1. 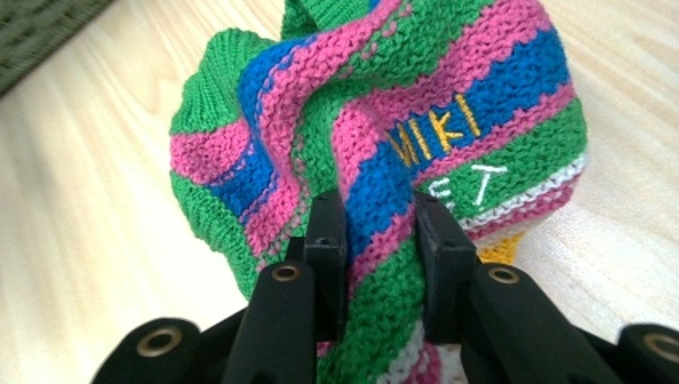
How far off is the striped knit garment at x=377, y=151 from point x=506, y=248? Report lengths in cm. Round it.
The vector from point x=506, y=248 to the striped knit garment at x=377, y=151 has a length of 5 centimeters.
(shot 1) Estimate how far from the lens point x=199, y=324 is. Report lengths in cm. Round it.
The depth of point x=199, y=324 is 16 centimeters.
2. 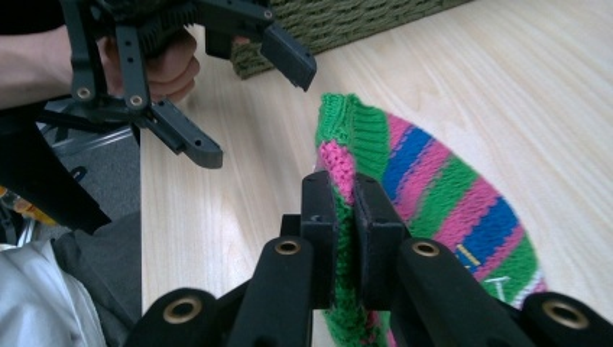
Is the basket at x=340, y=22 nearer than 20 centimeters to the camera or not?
No
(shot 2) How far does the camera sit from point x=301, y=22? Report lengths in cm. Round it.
Point x=301, y=22 is at a depth of 28 centimeters.
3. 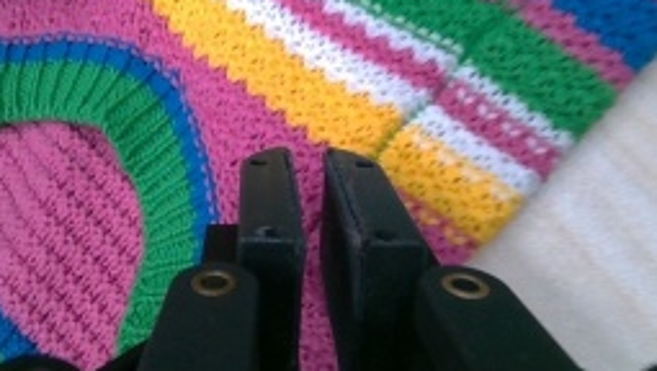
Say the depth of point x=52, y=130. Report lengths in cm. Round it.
The z-distance from the camera to point x=52, y=130 is 13 centimeters.
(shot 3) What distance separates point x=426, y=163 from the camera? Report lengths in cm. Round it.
The range from the camera to point x=426, y=163 is 10 centimeters.
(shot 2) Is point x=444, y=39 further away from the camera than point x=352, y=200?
Yes
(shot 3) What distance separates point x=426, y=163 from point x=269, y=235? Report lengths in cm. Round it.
Taking depth into account, point x=426, y=163 and point x=269, y=235 are 4 centimeters apart.
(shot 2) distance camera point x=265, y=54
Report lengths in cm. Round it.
Point x=265, y=54 lies at roughly 20 centimeters from the camera.
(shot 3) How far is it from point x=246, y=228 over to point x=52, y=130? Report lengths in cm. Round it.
The distance of point x=246, y=228 from point x=52, y=130 is about 8 centimeters.
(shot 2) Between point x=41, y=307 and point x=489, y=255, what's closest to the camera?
Out of point x=41, y=307 and point x=489, y=255, closest to the camera is point x=489, y=255.
